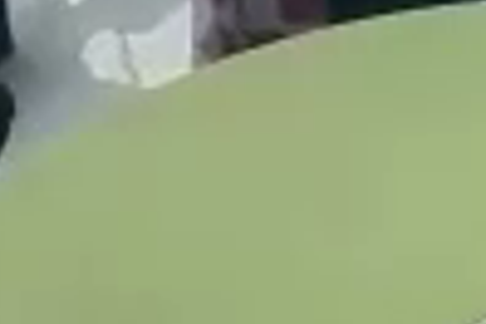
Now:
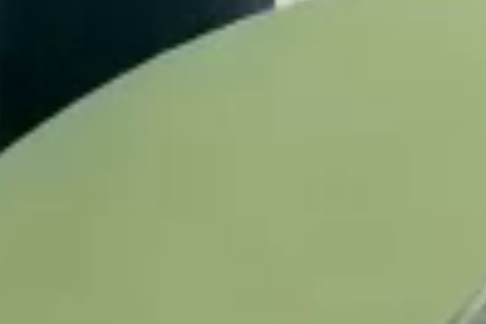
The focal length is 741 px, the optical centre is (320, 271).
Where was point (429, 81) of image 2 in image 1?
[198, 212]
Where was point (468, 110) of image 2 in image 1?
[242, 242]
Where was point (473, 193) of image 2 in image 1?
out of view
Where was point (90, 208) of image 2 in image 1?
out of view
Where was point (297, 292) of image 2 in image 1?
out of view
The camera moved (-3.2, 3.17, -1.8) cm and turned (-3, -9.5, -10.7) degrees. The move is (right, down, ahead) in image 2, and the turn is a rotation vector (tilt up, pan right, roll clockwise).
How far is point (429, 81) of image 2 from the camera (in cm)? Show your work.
Match in image 1: (198, 212)
Lens distortion: small
Corrected for the turn = (198, 212) rotated by (3, 9.5, 10.7) degrees = (337, 164)
Disparity in x = 337 - 429 = -92 px
Pixels from centre = 337 - 320 = 17 px
Depth = (focal length × move right - pixels from centre × move ahead) / disparity = (741 × (-3.2) - 17 × (-1.8)) / (-92) = (-2371.2 - (-30.6)) / (-92) = -2340.6 / (-92) = 25.4 cm
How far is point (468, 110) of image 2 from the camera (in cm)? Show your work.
Match in image 1: (242, 242)
Lens distortion: small
Corrected for the turn = (242, 242) rotated by (3, 9.5, 10.7) degrees = (375, 201)
Disparity in x = 375 - 468 = -93 px
Pixels from centre = 375 - 320 = 55 px
Depth = (focal length × move right - pixels from centre × move ahead) / disparity = (741 × (-3.2) - 55 × (-1.8)) / (-93) = (-2371.2 - (-99)) / (-93) = -2272.2 / (-93) = 24.4 cm
